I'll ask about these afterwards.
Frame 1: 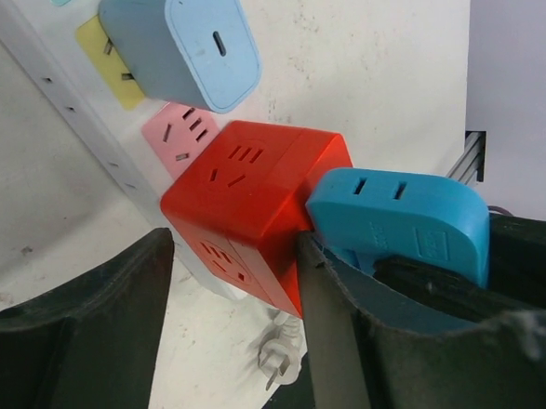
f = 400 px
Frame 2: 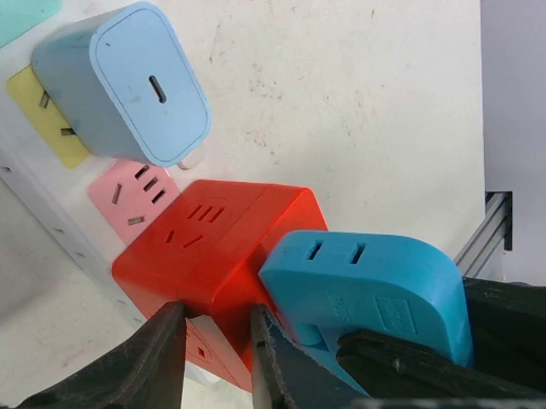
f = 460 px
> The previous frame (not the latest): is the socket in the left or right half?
left
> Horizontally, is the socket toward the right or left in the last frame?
left
